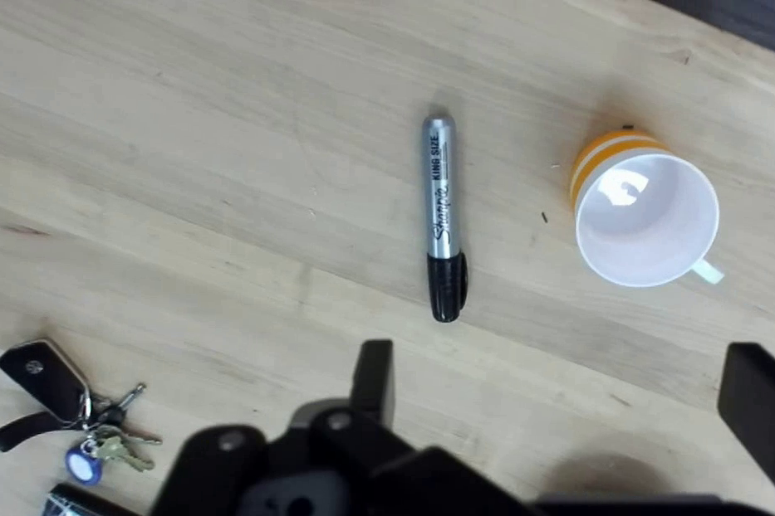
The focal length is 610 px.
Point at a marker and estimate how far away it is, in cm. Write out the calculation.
Location: (447, 264)
Opposite edges: (438, 115), (450, 321)
Apparent size = sqrt((450 - 438)**2 + (321 - 115)**2) = 206 px
True size ~ 13.9 cm
Depth = focal length * true size / apparent size = 610 * 13.9 / 206 = 41.2 cm
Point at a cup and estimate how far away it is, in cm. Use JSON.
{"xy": [643, 193], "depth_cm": 38.5}
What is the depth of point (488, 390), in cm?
47.2
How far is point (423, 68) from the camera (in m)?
0.373
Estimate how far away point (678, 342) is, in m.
0.439
